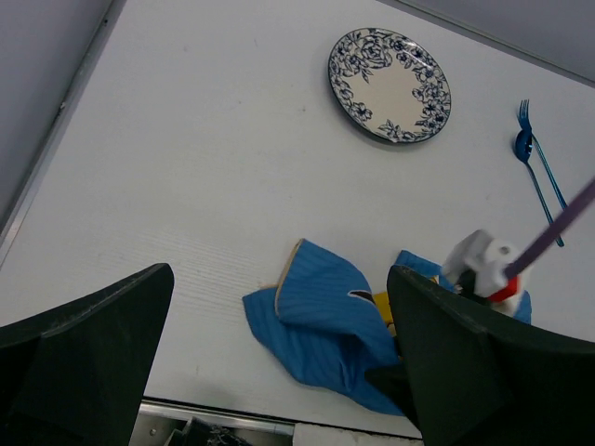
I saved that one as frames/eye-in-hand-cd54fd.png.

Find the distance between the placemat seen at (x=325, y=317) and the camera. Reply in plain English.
The range from the camera to the placemat seen at (x=325, y=317) is 387 millimeters.
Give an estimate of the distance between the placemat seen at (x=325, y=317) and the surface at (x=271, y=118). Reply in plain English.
The surface at (x=271, y=118) lies at a distance from the placemat seen at (x=325, y=317) of about 291 millimeters.
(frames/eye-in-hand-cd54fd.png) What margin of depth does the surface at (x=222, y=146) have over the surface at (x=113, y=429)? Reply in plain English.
The range offset of the surface at (x=222, y=146) beyond the surface at (x=113, y=429) is 383 millimeters.
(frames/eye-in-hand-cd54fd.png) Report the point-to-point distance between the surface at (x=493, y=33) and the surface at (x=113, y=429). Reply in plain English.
The distance from the surface at (x=493, y=33) to the surface at (x=113, y=429) is 873 millimeters.
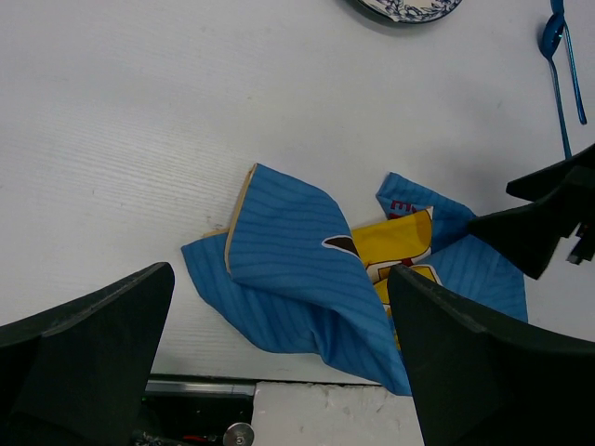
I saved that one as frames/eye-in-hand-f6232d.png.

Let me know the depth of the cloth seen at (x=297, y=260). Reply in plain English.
The distance between the camera and the cloth seen at (x=297, y=260) comes out to 299 millimeters.
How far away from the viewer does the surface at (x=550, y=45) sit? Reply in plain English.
The surface at (x=550, y=45) lies at roughly 480 millimeters from the camera.
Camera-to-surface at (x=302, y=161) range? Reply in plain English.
From where the picture was taken, the surface at (x=302, y=161) is about 361 millimeters away.
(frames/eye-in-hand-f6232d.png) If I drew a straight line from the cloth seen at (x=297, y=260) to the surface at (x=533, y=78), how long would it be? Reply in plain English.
Measured point to point, the cloth seen at (x=297, y=260) and the surface at (x=533, y=78) are 430 millimeters apart.
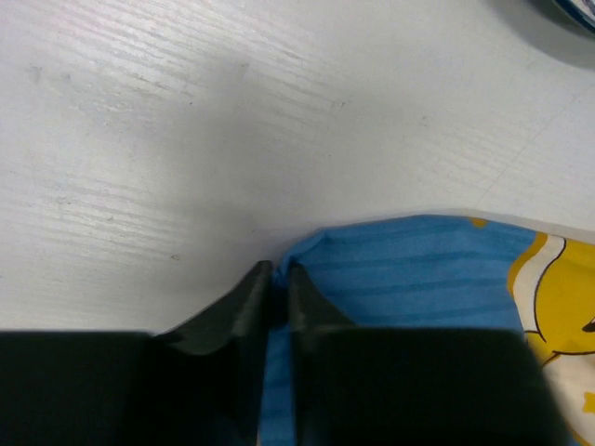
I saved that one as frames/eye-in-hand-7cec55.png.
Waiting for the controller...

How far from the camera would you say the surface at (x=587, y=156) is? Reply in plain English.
The distance from the camera to the surface at (x=587, y=156) is 163 millimeters.
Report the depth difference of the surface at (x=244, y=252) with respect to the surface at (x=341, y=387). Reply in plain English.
Seen from the camera, the surface at (x=244, y=252) lies further off than the surface at (x=341, y=387) by about 112 millimeters.
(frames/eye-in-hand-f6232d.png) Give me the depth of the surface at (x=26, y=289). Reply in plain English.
The surface at (x=26, y=289) lies at roughly 282 millimeters from the camera.
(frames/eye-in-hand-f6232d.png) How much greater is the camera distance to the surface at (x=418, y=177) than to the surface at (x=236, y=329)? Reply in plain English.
Depth-wise, the surface at (x=418, y=177) exceeds the surface at (x=236, y=329) by 76 millimeters.
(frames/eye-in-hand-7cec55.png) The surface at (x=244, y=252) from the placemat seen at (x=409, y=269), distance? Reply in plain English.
The real-world distance between the surface at (x=244, y=252) and the placemat seen at (x=409, y=269) is approximately 69 millimeters.
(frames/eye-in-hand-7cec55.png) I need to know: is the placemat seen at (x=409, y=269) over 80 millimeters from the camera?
yes
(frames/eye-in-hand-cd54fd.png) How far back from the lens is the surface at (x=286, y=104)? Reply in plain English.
The z-distance from the camera to the surface at (x=286, y=104) is 532 millimeters.
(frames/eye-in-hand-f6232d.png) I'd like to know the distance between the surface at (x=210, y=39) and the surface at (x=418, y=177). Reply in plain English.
In the real scene, the surface at (x=210, y=39) and the surface at (x=418, y=177) are separated by 261 millimeters, point to point.
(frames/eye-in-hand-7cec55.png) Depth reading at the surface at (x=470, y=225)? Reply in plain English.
Relative to the camera, the surface at (x=470, y=225) sits at a depth of 155 millimeters.
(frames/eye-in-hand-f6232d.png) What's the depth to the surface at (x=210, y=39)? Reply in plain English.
The range from the camera to the surface at (x=210, y=39) is 335 millimeters.
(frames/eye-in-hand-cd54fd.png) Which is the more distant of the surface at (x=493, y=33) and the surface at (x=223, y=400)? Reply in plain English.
Between the surface at (x=493, y=33) and the surface at (x=223, y=400), the one lying at greater depth is the surface at (x=493, y=33).
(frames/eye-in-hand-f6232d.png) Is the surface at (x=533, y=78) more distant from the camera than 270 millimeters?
yes
